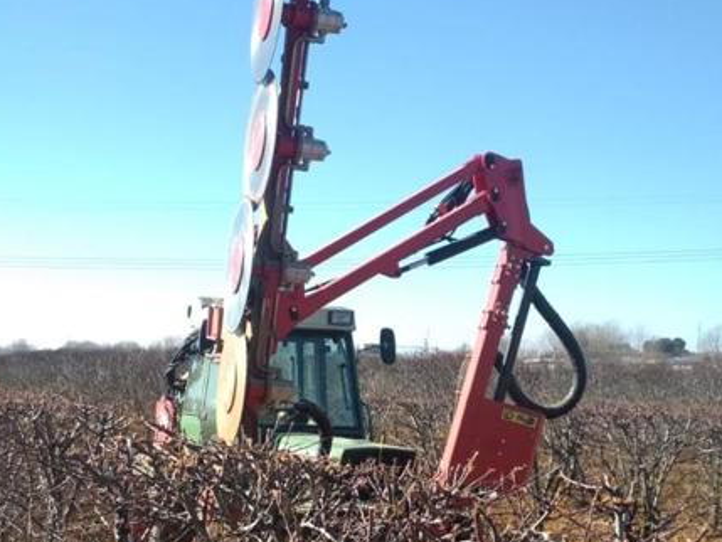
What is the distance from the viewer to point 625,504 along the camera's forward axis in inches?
126

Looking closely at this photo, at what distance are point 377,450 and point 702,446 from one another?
6.20 m

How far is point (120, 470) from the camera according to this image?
399cm

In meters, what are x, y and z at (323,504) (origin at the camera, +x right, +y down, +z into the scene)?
(-0.13, 0.83, 3.60)

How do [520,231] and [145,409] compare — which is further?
[145,409]

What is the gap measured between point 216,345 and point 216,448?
3640 mm

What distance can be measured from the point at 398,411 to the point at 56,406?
24.2 feet

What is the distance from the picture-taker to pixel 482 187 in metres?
5.86

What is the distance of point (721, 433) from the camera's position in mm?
10334

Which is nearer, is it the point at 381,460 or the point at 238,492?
the point at 238,492

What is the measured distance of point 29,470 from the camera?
6.67 metres

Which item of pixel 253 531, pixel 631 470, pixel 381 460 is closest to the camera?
pixel 253 531

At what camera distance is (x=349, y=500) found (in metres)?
3.81

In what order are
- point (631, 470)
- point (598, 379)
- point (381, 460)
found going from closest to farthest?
point (381, 460)
point (631, 470)
point (598, 379)

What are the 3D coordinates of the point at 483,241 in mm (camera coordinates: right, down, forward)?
(716, -172, 5850)

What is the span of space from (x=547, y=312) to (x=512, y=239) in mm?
447

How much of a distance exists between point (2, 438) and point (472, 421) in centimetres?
390

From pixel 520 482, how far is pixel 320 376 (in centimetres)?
229

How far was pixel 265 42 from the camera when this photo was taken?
19.4 feet

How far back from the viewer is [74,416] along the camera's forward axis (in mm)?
6462

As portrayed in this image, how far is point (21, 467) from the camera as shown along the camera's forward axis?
22.8 ft

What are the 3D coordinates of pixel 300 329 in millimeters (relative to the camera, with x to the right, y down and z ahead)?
(-436, 418, 7253)
